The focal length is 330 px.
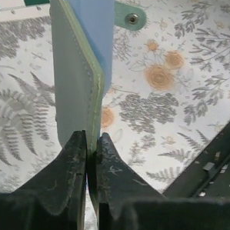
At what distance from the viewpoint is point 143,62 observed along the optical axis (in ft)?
1.53

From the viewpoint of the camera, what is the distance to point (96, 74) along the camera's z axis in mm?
114

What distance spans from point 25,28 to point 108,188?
1.323ft

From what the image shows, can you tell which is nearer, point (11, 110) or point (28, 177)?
point (28, 177)

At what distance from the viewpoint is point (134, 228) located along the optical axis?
0.113ft

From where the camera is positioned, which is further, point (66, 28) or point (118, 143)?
point (118, 143)

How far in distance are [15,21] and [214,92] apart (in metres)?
0.30

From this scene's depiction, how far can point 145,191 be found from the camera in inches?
3.32

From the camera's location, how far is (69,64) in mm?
140

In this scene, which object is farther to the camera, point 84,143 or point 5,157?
point 5,157

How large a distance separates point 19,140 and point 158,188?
17.2cm

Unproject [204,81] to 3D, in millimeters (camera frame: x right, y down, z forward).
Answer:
(128, -49, 482)

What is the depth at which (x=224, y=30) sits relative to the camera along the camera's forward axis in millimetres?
535

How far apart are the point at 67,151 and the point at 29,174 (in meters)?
0.27

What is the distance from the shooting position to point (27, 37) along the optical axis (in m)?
0.44

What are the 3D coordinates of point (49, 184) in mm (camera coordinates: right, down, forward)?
(-17, 18, 85)

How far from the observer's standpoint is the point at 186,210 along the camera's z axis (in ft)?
0.11
